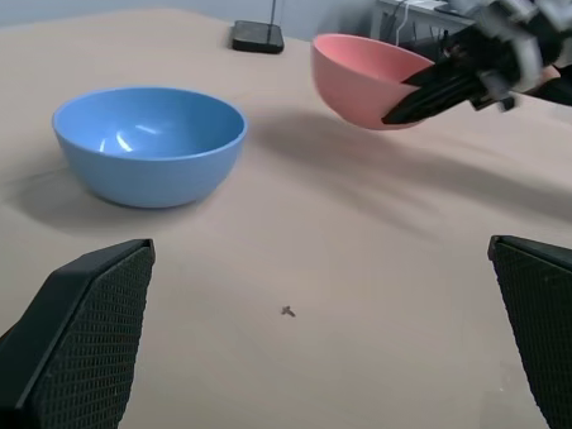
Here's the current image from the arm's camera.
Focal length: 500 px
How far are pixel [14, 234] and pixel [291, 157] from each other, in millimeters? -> 238 millimeters
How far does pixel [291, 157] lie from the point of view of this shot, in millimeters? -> 458 millimeters
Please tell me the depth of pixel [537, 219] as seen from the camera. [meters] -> 0.417 meters
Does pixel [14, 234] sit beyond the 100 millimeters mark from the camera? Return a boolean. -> true
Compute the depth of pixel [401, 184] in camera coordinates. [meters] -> 0.440 meters
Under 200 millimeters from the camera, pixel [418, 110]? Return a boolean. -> false
